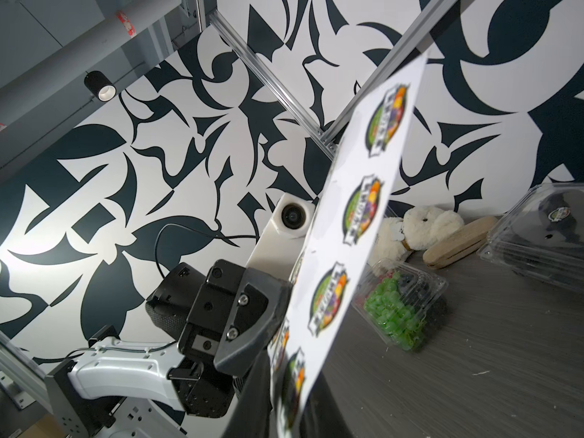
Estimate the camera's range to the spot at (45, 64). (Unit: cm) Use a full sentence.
In camera coordinates, the spot at (45, 64) has a depth of 163.7 centimeters.
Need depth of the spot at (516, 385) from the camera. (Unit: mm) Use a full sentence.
From the lens, the spot at (516, 385) is about 317 millimeters away.
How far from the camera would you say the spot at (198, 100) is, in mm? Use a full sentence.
The distance between the lens and the spot at (198, 100) is 774 millimeters.
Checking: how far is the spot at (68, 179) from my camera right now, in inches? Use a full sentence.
Relative to the camera, the spot at (68, 179) sits at a depth of 26.2 inches.
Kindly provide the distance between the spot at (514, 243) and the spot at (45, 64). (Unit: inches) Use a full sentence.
As the crow flies, the spot at (514, 243) to the spot at (45, 64) is 101.3 inches.
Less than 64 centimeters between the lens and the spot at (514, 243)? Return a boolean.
true
